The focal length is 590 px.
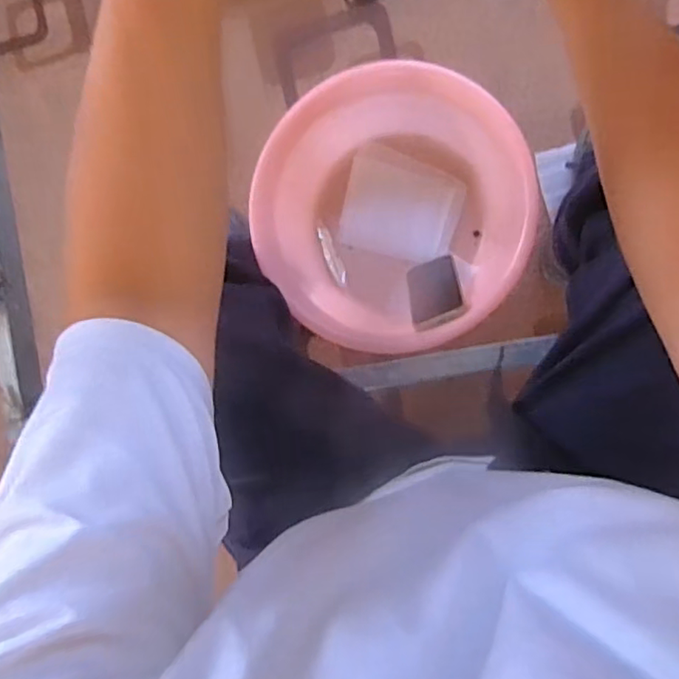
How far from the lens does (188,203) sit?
28.3 cm

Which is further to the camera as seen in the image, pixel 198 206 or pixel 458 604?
pixel 198 206

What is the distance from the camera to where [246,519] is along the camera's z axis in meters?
0.461

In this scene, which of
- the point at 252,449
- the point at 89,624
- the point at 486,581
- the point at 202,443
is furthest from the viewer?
the point at 252,449

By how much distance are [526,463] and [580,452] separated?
48mm

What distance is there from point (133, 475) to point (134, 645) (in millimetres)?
58

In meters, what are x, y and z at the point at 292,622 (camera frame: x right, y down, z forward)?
(-0.016, 0.098, 0.201)

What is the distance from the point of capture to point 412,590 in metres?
0.224

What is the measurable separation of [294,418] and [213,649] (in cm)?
32.9

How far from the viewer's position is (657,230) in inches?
11.47

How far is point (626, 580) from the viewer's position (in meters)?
0.218

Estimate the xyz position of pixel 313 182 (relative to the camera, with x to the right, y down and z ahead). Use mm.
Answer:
(-37, -229, 862)

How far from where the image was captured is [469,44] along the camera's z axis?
2.821 ft

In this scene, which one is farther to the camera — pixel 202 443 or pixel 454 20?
pixel 454 20

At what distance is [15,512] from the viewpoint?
0.203m

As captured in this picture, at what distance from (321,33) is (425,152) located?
0.794ft

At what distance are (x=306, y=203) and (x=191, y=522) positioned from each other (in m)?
0.683

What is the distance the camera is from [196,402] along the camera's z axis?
0.865 feet

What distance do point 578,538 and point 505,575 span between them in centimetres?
4.0

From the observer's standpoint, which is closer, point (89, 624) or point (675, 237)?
point (89, 624)

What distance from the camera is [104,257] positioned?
0.263 m

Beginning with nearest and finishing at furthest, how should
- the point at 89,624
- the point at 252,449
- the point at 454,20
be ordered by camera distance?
the point at 89,624, the point at 252,449, the point at 454,20

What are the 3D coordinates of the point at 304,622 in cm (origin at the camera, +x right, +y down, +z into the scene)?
(-1.2, 9.8, 20.2)
